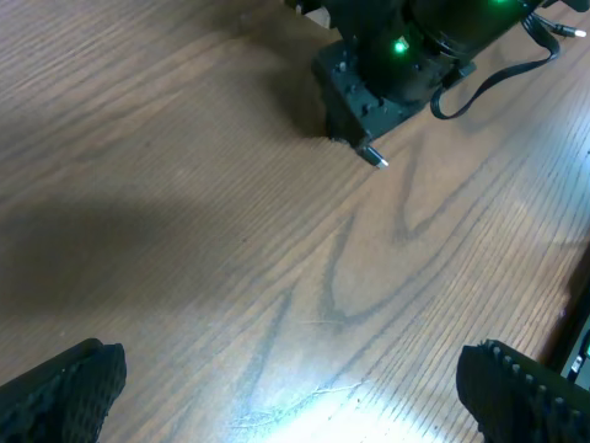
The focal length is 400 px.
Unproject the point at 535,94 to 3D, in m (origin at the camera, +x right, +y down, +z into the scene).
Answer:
(0.260, -0.138, 0.428)

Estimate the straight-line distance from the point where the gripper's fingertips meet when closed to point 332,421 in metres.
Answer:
0.228

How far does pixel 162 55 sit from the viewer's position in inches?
13.86

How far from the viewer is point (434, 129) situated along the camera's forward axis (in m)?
0.387

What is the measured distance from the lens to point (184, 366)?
11.12 inches

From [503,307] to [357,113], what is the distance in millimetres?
220

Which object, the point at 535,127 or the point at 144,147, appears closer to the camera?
the point at 144,147

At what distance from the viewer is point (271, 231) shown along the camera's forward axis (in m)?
0.324

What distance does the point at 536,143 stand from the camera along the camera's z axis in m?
0.408

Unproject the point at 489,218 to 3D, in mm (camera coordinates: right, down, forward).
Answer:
(181, -3, 370)

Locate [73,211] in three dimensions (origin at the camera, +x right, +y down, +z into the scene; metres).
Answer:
(-0.167, -0.008, 0.298)

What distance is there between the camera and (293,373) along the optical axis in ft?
0.970

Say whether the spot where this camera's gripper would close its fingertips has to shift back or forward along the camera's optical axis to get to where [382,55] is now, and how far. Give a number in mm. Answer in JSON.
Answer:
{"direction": "forward", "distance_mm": 149}

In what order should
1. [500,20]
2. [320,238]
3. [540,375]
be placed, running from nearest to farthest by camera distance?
[540,375]
[500,20]
[320,238]

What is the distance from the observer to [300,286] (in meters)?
0.316

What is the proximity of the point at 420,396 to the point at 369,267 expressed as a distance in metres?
0.107

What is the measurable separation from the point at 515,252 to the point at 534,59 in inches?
9.20

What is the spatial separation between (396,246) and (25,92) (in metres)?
0.330

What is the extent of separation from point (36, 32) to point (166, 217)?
199mm

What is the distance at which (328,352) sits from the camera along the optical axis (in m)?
0.305

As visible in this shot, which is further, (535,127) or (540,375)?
(535,127)

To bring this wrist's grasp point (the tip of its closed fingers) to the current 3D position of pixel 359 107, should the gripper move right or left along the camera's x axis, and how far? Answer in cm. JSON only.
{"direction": "right", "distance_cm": 4.3}

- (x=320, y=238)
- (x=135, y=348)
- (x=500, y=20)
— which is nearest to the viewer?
(x=500, y=20)

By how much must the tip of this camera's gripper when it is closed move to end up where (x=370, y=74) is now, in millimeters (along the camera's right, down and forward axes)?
(50, -128, 161)

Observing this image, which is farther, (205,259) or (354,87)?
(205,259)

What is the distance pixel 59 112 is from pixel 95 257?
12.5cm

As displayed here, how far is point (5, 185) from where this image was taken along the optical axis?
294 mm
